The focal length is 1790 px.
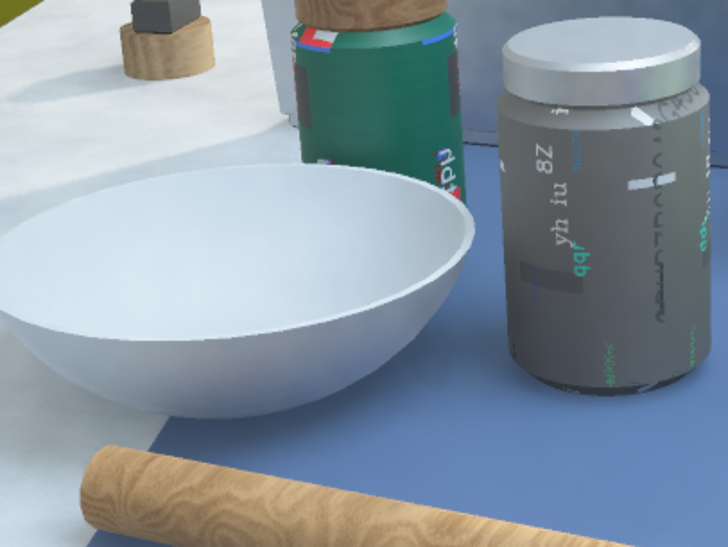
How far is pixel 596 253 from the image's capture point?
1.872 ft

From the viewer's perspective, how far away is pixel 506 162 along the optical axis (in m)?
0.584

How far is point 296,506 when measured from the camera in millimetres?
491

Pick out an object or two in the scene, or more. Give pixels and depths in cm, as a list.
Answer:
- block (165, 9): 100.9 cm

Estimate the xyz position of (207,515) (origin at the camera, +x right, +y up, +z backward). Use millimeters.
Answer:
(-44, -67, -501)

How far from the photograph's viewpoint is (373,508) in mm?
483

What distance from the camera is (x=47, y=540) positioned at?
0.533 metres

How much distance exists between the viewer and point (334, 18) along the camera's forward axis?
0.675 meters

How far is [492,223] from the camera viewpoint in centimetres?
75.9

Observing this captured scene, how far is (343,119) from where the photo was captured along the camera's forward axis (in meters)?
0.686

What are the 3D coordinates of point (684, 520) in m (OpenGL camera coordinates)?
(0.092, -0.071, -0.515)
